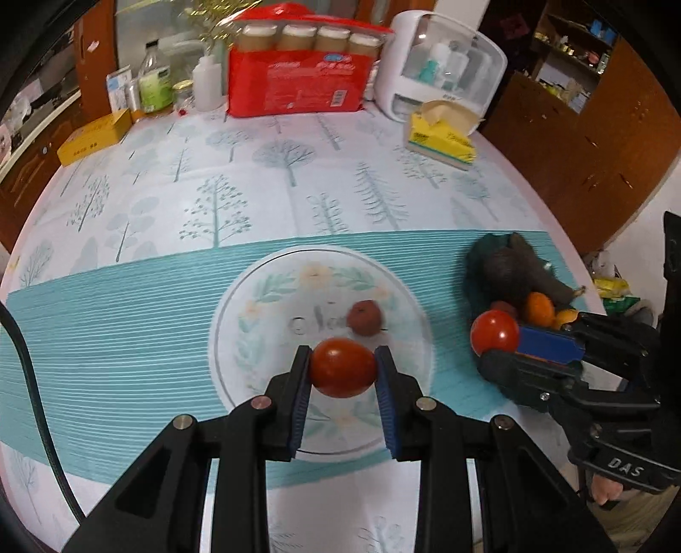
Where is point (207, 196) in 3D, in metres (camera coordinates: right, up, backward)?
(-0.163, 0.114, -0.283)

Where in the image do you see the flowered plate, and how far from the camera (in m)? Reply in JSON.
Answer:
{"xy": [256, 340], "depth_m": 0.211}

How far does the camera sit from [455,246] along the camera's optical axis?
12.38 inches

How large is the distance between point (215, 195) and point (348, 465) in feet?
1.052

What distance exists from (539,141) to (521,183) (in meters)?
1.514

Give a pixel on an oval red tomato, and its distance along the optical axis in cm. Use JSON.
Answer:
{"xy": [343, 367], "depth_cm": 10.4}

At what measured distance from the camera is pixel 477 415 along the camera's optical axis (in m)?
0.208

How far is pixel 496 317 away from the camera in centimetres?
11.7

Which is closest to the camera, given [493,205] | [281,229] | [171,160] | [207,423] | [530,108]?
[207,423]

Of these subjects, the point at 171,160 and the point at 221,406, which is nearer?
the point at 221,406

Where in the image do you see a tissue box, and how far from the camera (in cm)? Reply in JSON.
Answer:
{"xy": [443, 136], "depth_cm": 38.8}

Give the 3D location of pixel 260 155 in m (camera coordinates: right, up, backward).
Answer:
(-0.116, 0.197, -0.340)

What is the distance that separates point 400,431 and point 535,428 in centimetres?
27.5

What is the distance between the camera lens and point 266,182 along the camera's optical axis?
310mm

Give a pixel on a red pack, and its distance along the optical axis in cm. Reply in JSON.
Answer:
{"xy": [298, 85], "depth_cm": 37.0}

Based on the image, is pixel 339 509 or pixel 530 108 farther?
pixel 530 108

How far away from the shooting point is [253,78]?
1.055 feet

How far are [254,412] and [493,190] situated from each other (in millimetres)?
538

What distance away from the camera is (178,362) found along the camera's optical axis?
186mm

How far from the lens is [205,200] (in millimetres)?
278

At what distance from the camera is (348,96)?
0.434m

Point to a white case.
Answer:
(443, 64)
